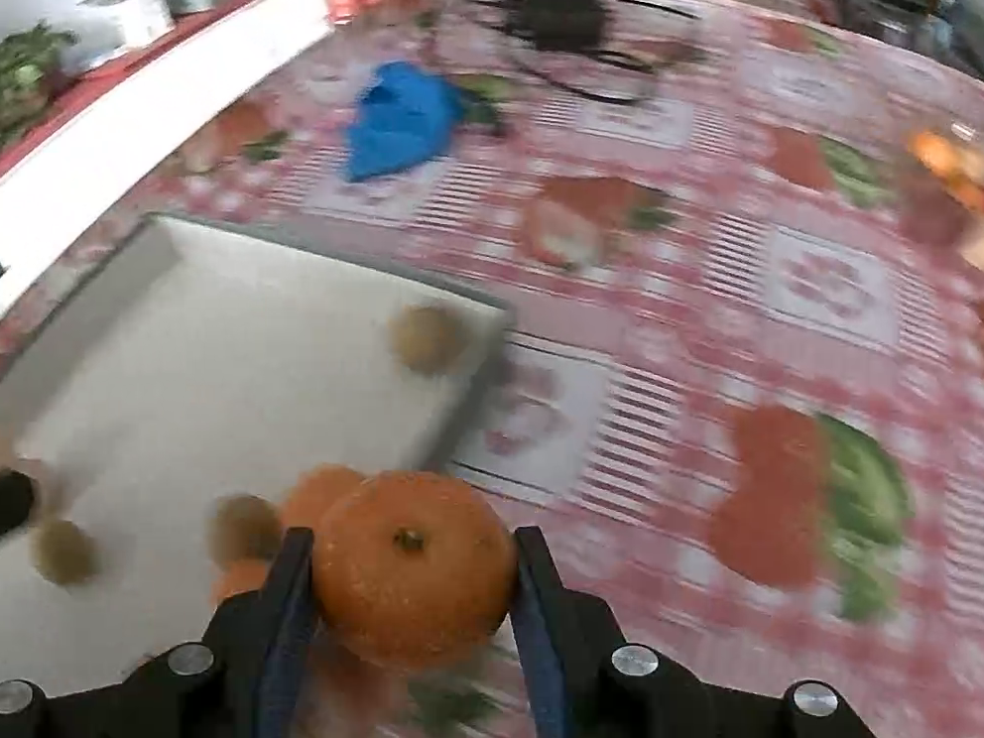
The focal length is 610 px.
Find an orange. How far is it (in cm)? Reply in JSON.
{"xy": [414, 567], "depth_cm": 9.6}
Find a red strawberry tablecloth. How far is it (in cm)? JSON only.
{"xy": [855, 404], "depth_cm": 20.3}
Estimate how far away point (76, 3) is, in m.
1.382
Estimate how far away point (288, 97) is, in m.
0.406
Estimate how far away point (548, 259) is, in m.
0.281
